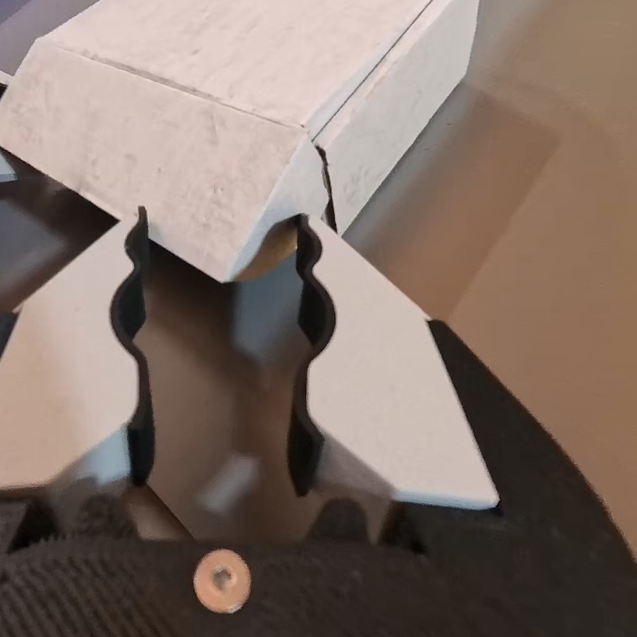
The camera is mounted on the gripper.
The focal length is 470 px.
**Give the depth of pixel (437, 155) relative to the camera. Answer in millimetres. Leave out the unit.**
202

**Guess how far pixel (61, 155) is from the lens. Answer in millimetres. Leave out the unit.**
160

**What distance separates pixel (599, 374) from the camera? Answer in millimetres. Leave out the unit.**
160

**Who's closer to the camera, pixel (6, 636) or pixel (485, 159)?**
pixel (6, 636)

**What's the depth to pixel (208, 247)? Answer in millimetres. Leave out the unit.**
137

**Distance between pixel (6, 636) and pixel (599, 374) please
Answer in millimetres. Leave out the unit.**
160

**Distance of pixel (485, 159) relative to pixel (208, 247)? Answer in millimetres. Leave out the unit.**
123

